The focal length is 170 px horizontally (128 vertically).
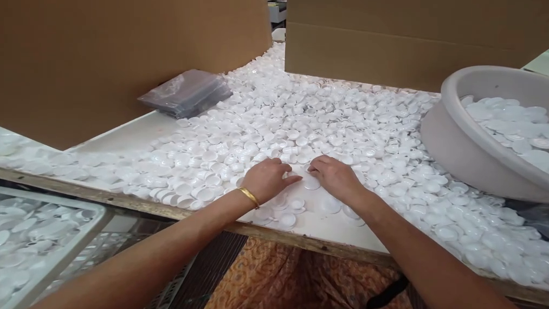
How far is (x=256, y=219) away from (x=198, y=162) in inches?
8.29

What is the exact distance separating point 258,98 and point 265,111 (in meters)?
0.068

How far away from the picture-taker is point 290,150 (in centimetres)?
41.2

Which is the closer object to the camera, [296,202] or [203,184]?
[296,202]

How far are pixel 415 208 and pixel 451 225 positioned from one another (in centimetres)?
6.8

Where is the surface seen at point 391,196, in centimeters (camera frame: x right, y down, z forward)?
(24.0, 11.3, 32.6)

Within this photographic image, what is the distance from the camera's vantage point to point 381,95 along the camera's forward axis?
0.474m

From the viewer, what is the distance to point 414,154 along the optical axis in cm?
35.9

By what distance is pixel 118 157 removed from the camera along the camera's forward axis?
45.2cm

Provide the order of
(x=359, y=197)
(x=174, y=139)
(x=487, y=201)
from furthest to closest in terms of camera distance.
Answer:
(x=174, y=139), (x=487, y=201), (x=359, y=197)

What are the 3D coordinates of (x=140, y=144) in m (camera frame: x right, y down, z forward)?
(-0.336, -0.036, 0.485)

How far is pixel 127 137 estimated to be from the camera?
0.520m

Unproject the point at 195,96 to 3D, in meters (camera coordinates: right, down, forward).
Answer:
(-0.213, -0.212, 0.496)

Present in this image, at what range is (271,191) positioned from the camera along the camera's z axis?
0.285 meters

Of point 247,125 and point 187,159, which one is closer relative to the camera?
point 187,159

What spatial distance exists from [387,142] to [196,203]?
1.564 ft

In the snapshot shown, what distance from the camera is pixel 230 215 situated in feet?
0.821

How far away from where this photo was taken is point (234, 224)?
0.316 meters

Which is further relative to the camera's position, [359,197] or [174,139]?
[174,139]

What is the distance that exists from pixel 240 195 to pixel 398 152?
385 mm

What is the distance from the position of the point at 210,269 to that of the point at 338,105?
1094 mm

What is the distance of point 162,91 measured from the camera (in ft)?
1.631

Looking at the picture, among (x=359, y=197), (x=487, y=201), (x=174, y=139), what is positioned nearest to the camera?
(x=359, y=197)
